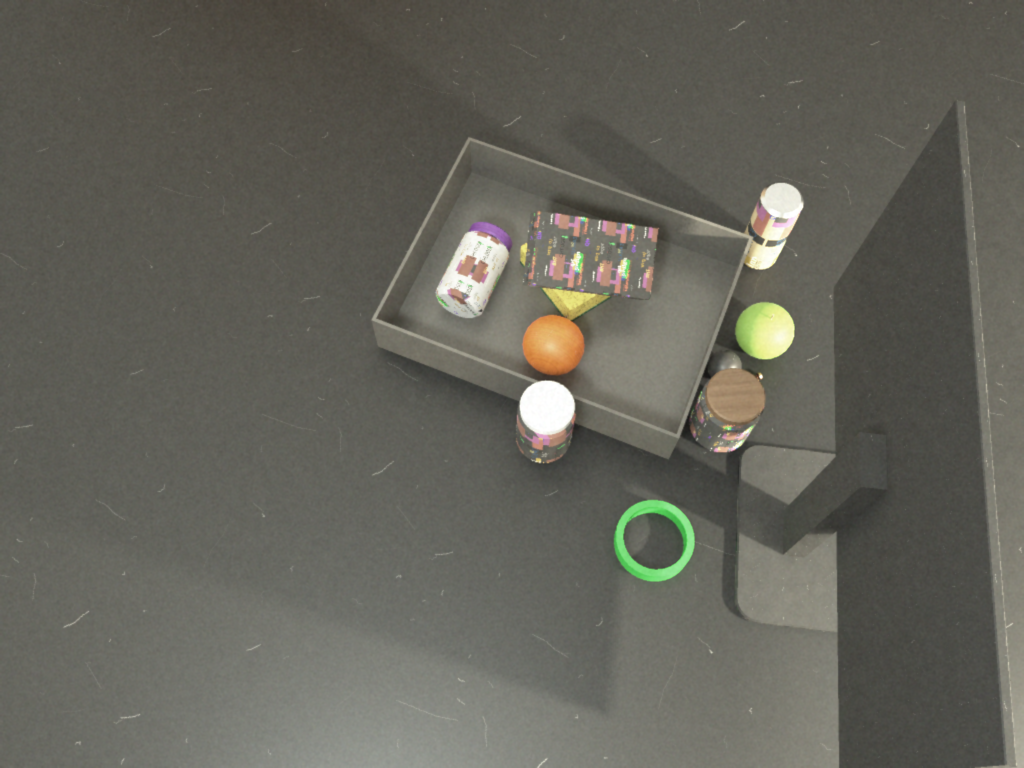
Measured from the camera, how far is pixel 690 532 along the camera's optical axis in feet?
3.799

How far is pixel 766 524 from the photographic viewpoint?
117.8 centimetres

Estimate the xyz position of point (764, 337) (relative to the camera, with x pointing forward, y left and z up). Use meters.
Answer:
(1.222, -0.315, 0.058)

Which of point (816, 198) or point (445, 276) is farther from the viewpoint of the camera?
point (816, 198)

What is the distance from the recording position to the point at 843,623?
999 mm

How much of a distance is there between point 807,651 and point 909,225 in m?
0.499

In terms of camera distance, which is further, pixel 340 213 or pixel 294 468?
pixel 340 213

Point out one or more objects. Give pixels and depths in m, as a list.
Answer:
- jar [474,270]: 1.244 m
- monitor [897,494]: 0.893 m

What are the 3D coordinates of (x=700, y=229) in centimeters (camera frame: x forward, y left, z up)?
(128.6, -24.8, 20.3)

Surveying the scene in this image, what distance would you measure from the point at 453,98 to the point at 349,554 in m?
0.687

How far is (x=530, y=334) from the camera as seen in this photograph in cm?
121.2

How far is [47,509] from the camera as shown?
1.182 metres

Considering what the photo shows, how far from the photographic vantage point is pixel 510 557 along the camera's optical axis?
1.167m

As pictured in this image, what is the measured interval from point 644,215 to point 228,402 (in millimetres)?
595

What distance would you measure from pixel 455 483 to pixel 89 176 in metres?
0.688

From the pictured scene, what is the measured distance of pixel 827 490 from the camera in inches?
40.06

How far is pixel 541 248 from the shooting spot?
1.200 metres

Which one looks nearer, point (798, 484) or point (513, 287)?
point (798, 484)
